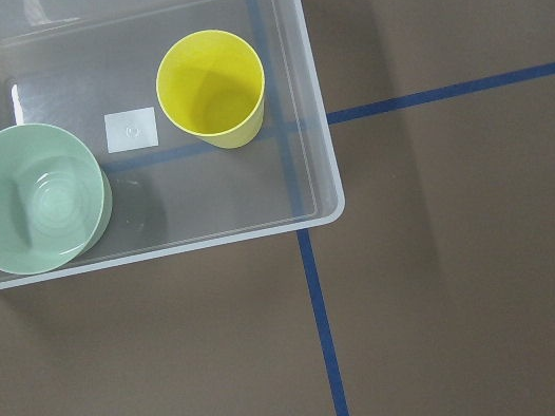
Can I get the width of the small white label?
around 4.4 cm
Where along the depth axis is the box, counting from the camera?
around 43.9 cm
